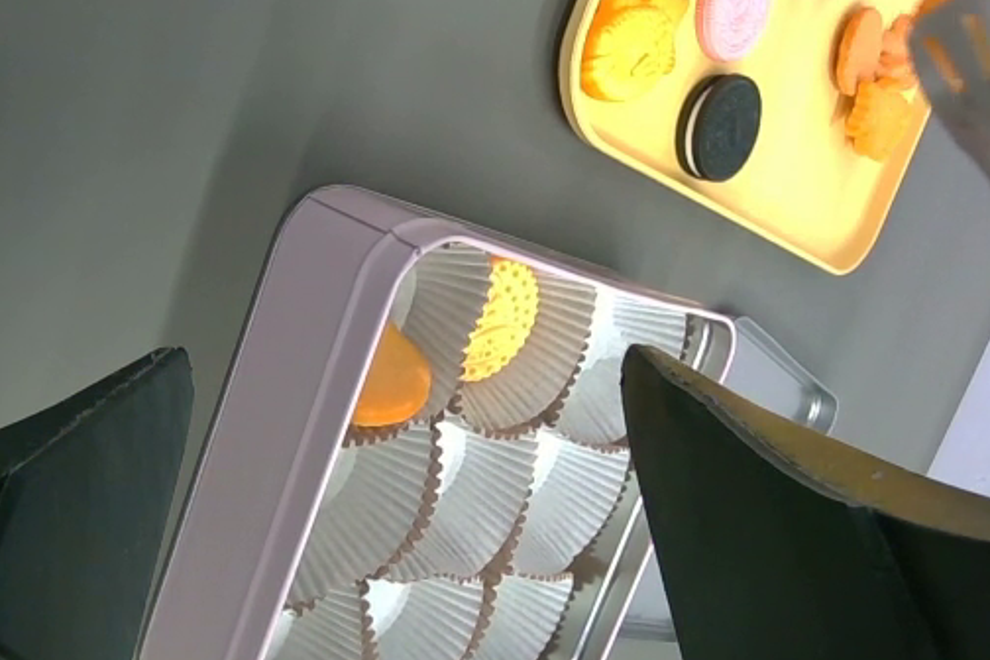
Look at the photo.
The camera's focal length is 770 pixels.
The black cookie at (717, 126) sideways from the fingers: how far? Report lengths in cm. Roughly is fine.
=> 13 centimetres to the right
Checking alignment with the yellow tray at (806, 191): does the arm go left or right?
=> Right
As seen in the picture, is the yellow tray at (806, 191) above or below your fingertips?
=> Above
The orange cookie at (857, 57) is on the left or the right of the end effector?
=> Right
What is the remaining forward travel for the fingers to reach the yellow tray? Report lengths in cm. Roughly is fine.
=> Around 22 centimetres
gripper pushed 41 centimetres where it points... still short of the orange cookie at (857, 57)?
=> No
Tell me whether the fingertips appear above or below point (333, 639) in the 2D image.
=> Above
